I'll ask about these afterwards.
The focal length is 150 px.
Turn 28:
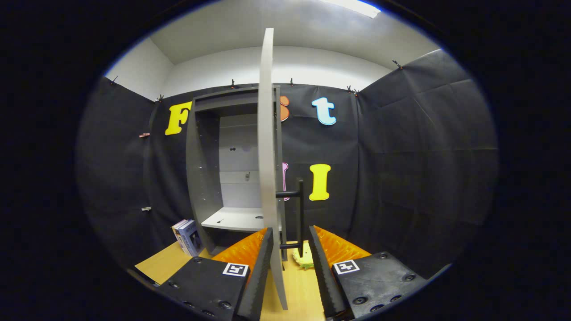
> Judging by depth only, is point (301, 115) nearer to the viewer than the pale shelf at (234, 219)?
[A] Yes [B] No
B
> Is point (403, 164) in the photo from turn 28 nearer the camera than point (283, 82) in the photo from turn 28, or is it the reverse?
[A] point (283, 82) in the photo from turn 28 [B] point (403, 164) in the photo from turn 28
B
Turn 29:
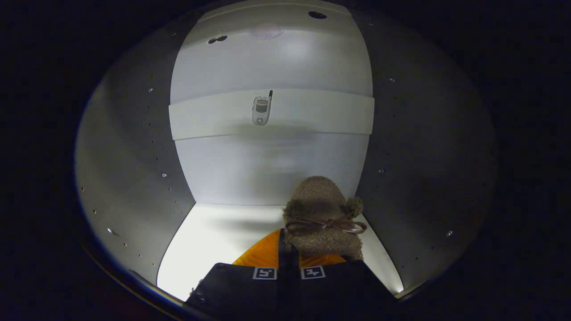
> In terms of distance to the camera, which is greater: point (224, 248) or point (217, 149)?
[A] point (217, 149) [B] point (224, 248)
A
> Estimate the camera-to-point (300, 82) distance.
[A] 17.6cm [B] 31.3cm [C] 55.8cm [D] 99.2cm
A
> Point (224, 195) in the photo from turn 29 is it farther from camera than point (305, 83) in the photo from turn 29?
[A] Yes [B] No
A
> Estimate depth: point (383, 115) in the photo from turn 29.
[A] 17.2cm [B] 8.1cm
A
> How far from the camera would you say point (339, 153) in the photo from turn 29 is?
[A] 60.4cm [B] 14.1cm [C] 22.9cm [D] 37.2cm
C
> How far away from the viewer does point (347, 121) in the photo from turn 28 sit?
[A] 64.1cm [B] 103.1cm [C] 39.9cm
B
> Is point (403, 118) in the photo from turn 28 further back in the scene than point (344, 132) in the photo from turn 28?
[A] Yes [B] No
B
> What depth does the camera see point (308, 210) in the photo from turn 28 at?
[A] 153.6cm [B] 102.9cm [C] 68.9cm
B
